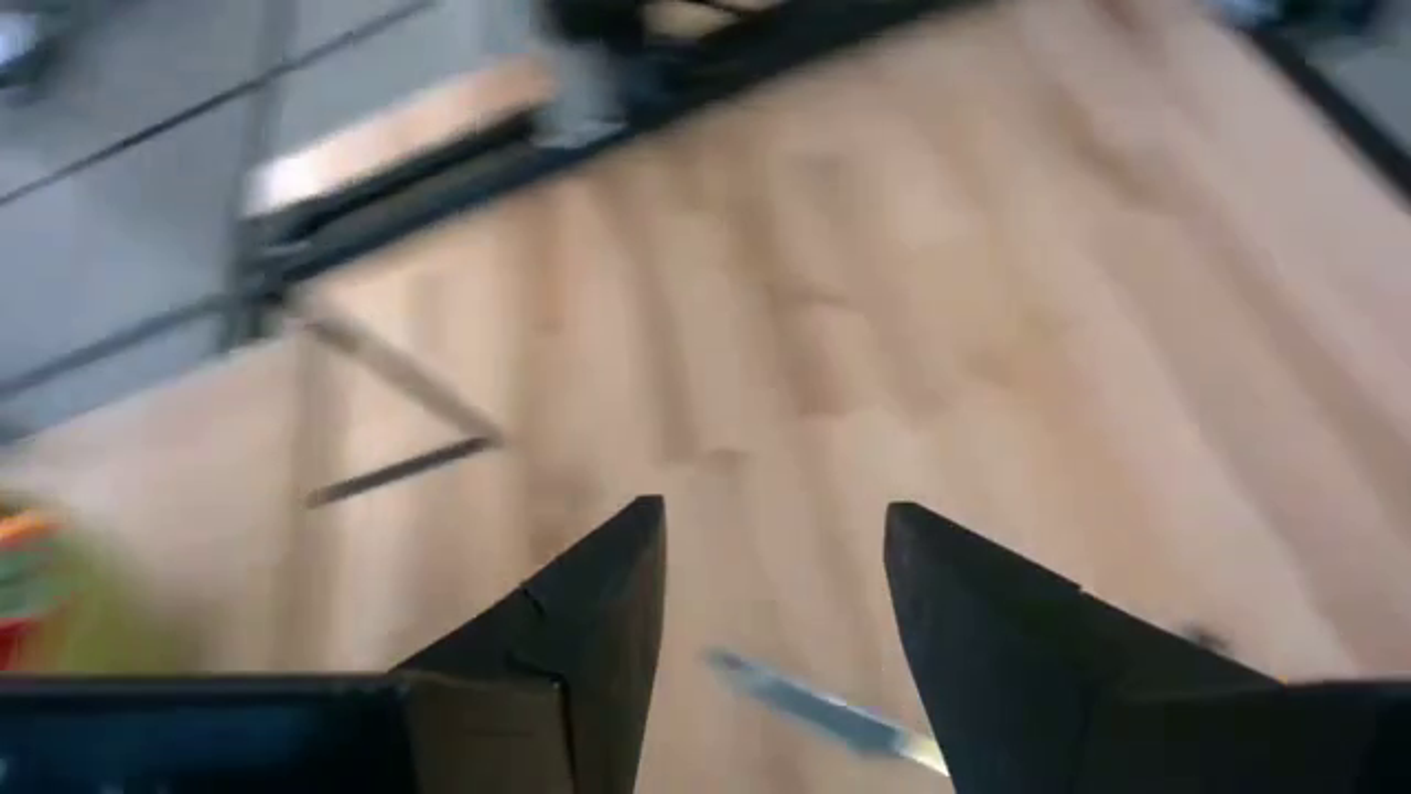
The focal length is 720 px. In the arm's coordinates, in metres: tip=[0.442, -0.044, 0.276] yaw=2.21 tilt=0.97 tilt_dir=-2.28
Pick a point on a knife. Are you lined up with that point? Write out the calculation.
Knife: at (874, 737)
Going straight down, the gripper lands at: (917, 754)
Error right in the picture ≈ -0.017 m
Error up in the picture ≈ 0.007 m
Picture right, in the arm's axes = (cos(yaw), sin(yaw)) = (cos(2.21), sin(2.21)) = (-0.597, 0.803)
Picture up, in the arm's axes = (-sin(yaw), cos(yaw)) = (-0.803, -0.597)
Move = error right · picture right + error up · picture up = -0.017 · (-0.597, 0.803) + 0.007 · (-0.803, -0.597) = (0.005, -0.018) m
New position = tip + move = (0.442, -0.044) + (0.005, -0.018) = (0.447, -0.062) m
Length of the move = √(0.005² + (-0.018)²) = 0.019 m
Lined up (within 0.02 m)? 0.019 < 0.02, so yes
